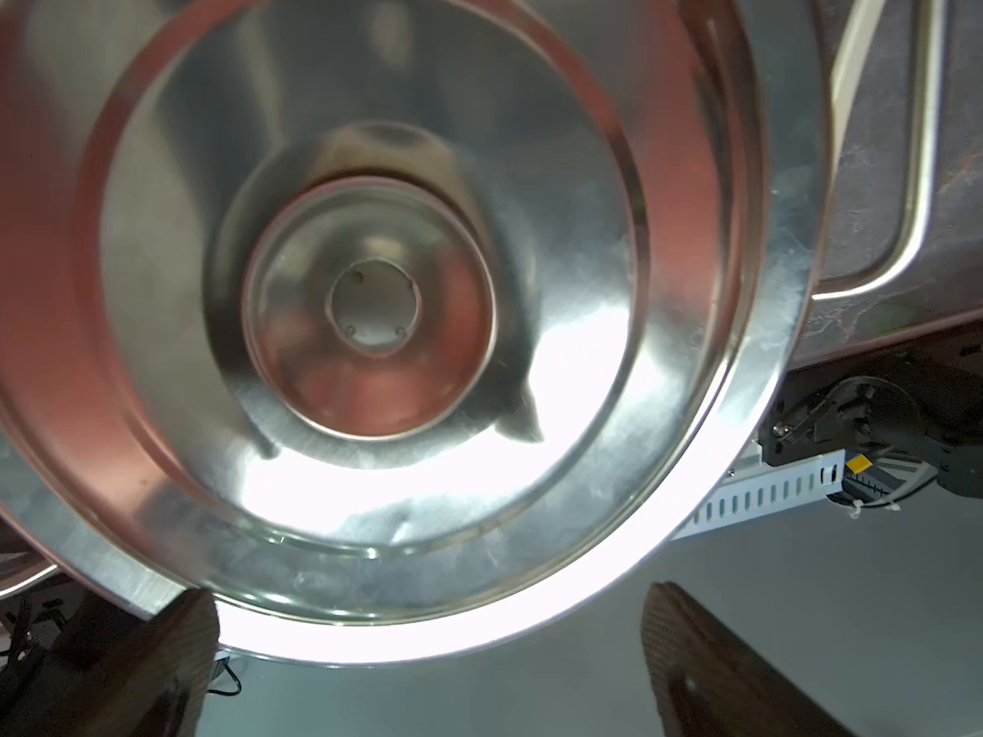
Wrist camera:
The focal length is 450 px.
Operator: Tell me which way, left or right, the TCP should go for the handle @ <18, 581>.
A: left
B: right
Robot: A
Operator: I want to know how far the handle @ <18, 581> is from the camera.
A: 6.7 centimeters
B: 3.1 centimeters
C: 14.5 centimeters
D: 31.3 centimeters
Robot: C
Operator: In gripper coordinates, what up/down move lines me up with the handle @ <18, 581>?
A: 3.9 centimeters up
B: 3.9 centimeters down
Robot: B
